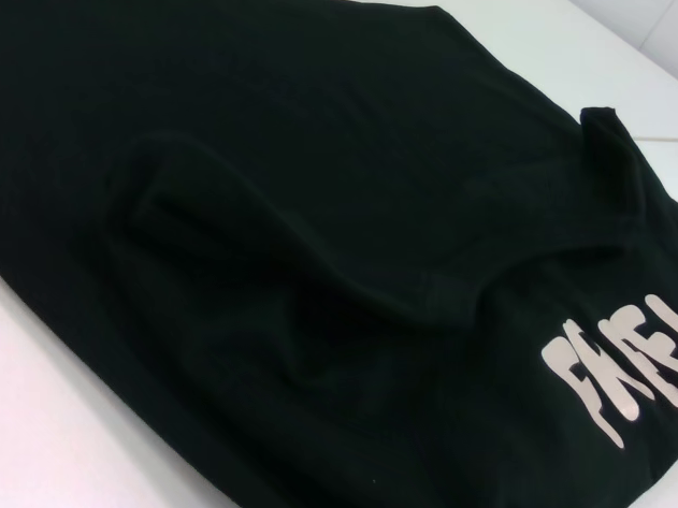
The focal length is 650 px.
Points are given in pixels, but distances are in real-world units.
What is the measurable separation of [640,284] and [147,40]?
0.320 meters

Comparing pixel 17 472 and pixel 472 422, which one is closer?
pixel 17 472

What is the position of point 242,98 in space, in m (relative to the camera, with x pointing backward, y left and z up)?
(-0.376, 0.055, 0.089)

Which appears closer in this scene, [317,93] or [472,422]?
[472,422]

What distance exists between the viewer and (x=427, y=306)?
0.288 metres

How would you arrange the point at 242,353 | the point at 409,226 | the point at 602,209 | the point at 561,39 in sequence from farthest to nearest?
the point at 561,39, the point at 602,209, the point at 409,226, the point at 242,353

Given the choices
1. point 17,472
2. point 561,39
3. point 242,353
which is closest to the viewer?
point 17,472

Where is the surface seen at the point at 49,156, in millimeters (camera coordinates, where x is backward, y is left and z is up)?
(-276, 121, 41)

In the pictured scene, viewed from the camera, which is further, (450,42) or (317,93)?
(450,42)

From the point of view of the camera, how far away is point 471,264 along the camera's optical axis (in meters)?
0.335

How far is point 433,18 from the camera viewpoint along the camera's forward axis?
614 millimetres

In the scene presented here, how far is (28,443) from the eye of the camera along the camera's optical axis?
0.612 feet

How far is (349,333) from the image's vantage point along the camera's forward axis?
0.265m

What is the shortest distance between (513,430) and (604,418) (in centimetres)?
5.7

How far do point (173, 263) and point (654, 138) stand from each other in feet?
1.779

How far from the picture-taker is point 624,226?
1.411ft

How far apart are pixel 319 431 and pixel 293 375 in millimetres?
24

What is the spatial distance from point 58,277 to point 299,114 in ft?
0.647

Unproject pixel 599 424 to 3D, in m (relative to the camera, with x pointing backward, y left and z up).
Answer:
(-0.282, -0.111, -0.073)

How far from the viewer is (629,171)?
46.9cm

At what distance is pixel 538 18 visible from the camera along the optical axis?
803 millimetres

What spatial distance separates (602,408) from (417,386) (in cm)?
9.3

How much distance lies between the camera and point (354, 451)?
21.9 centimetres
